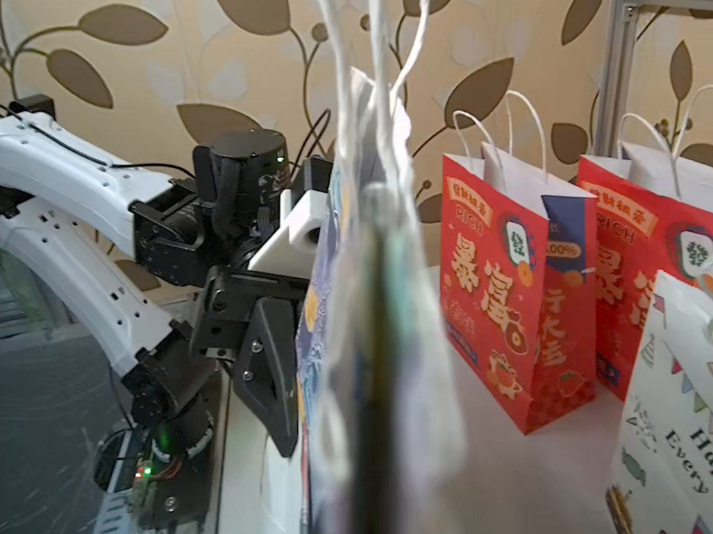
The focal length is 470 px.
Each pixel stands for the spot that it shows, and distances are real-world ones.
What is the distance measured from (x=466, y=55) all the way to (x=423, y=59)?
76 millimetres

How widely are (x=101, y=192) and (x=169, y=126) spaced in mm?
363

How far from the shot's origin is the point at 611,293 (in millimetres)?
556

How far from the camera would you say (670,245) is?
1.512 ft

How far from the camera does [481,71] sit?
2.511ft

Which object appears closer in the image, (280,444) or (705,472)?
(280,444)

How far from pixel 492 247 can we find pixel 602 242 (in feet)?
0.44

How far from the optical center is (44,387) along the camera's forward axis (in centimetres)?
73.9

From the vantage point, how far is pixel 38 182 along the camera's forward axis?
1.435 feet

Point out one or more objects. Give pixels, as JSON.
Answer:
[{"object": "bag", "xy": [378, 376]}]

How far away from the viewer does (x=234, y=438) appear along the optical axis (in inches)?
24.51

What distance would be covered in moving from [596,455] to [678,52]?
0.56 m

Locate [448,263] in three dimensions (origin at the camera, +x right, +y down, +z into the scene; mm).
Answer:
(131, -9, 659)

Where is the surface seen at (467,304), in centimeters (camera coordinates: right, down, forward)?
(15.0, 4.2, 62.7)

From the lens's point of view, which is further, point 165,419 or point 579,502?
point 165,419

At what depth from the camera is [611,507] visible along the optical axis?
0.47 m

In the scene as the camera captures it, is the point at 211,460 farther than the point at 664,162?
Yes

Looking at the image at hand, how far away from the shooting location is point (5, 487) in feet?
1.99
